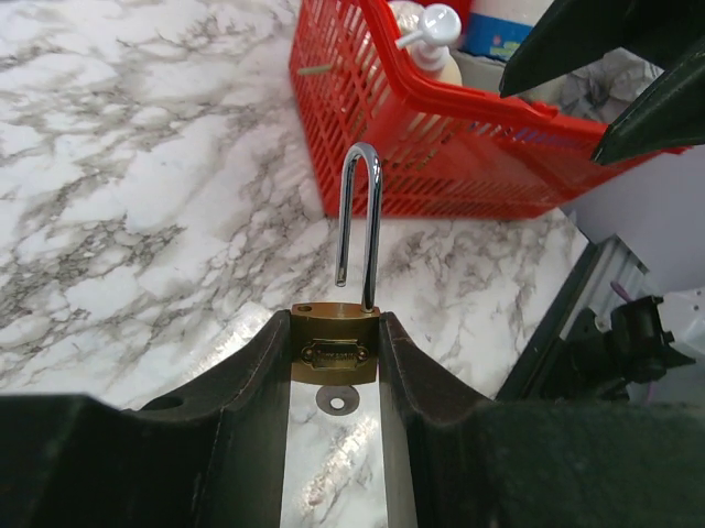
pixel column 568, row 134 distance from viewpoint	417 millimeters
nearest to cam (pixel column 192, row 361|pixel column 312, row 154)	pixel column 192, row 361
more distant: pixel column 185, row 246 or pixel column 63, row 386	pixel column 185, row 246
